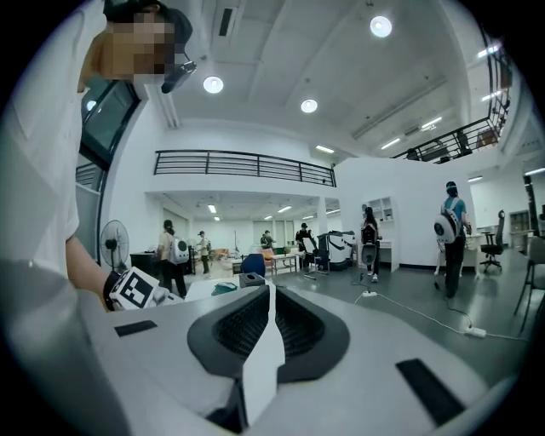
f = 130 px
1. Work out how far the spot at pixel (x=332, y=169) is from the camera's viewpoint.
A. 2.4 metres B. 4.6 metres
B
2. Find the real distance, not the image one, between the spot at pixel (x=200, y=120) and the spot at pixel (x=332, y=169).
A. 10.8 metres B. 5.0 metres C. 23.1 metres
B
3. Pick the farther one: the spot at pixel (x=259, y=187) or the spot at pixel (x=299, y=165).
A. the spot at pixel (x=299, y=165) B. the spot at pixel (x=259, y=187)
A
